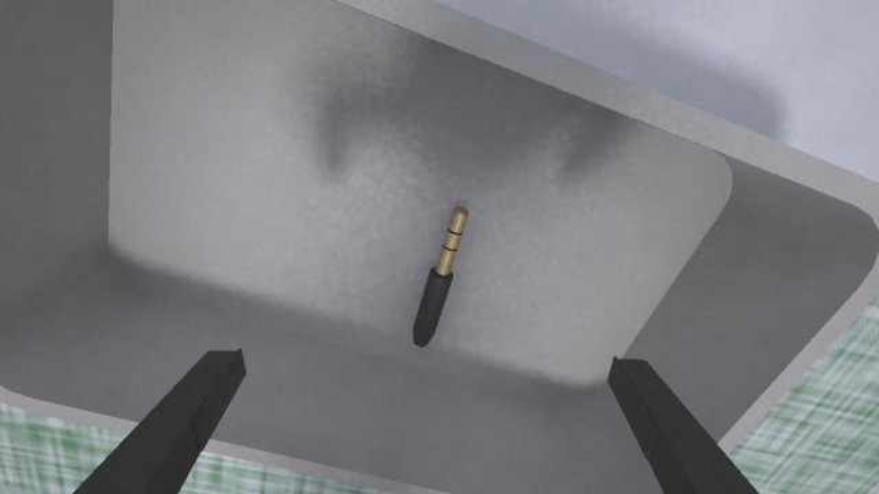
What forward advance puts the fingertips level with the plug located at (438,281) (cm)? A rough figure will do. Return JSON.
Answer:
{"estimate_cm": 7}
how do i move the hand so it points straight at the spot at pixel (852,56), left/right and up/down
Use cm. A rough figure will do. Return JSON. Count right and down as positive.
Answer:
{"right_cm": 15, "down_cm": -6}
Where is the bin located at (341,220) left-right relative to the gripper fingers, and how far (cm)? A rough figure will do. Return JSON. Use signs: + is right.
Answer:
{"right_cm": -4}
